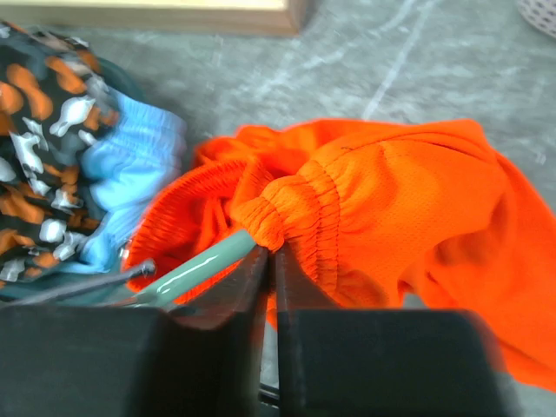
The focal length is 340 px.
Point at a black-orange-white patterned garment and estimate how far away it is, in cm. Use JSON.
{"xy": [58, 109], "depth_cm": 29.5}
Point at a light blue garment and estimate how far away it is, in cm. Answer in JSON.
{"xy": [135, 161], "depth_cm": 29.3}
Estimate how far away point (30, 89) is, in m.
0.298
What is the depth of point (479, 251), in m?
0.278
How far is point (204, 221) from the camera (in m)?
0.335
